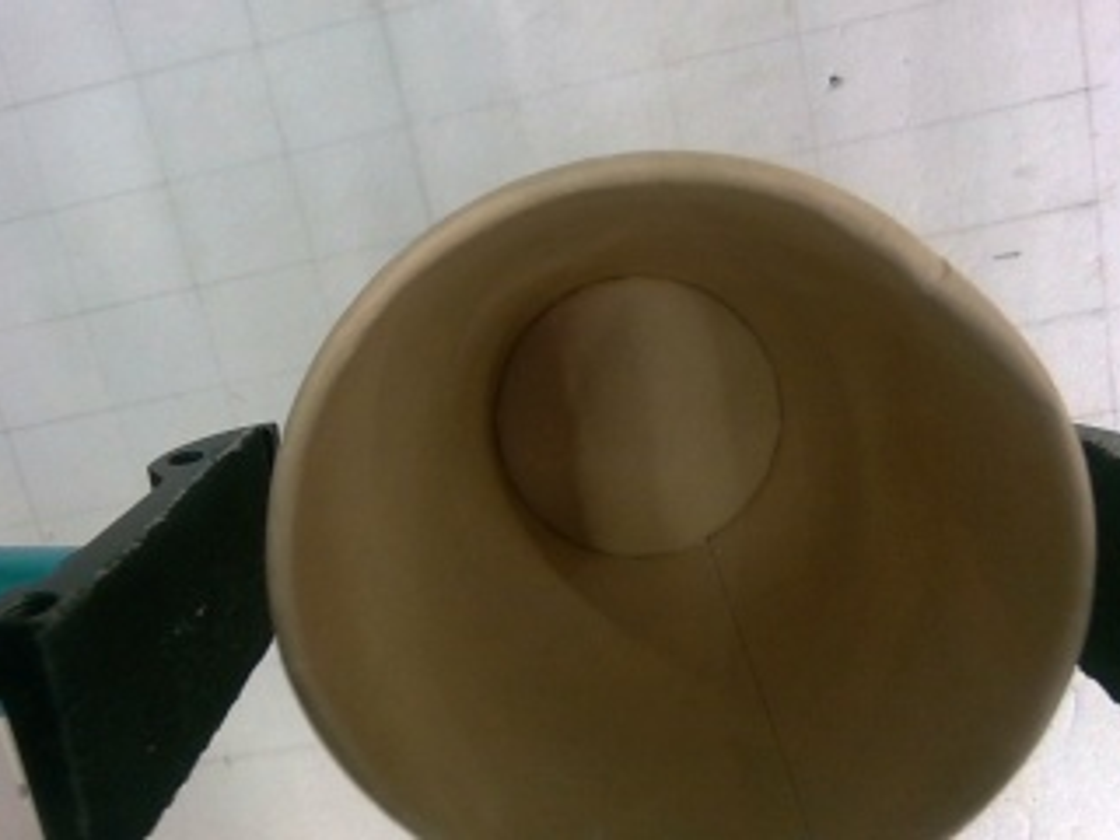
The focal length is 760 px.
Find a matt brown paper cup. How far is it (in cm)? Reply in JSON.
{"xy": [670, 526], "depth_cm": 14.6}
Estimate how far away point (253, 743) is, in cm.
16.3
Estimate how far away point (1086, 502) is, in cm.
5.9
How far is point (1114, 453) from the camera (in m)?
0.076
